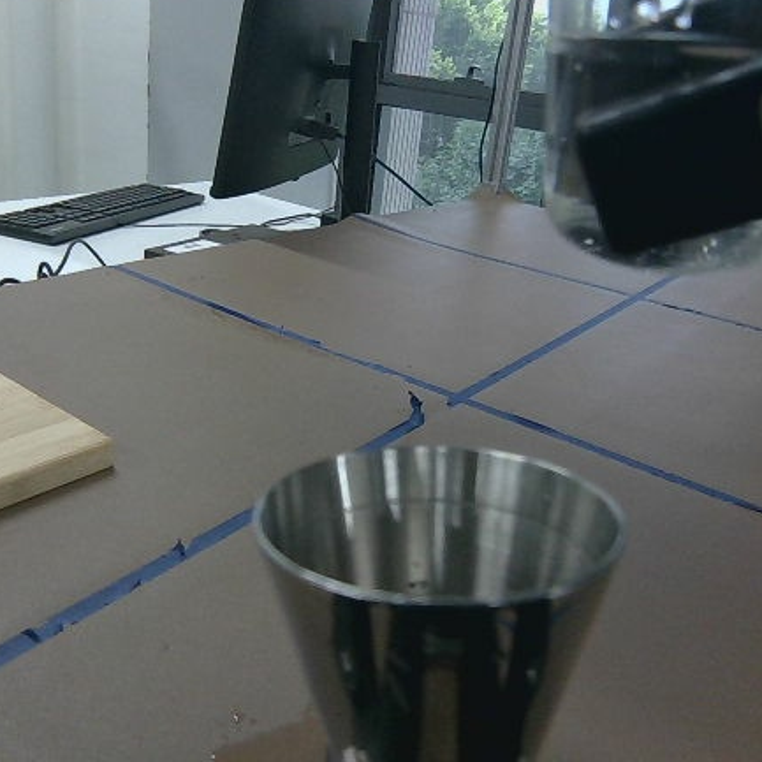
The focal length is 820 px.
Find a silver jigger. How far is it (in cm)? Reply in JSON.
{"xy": [463, 655], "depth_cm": 19.2}
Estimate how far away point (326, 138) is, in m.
1.260
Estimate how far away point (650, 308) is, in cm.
87.1
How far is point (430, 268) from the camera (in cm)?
93.1
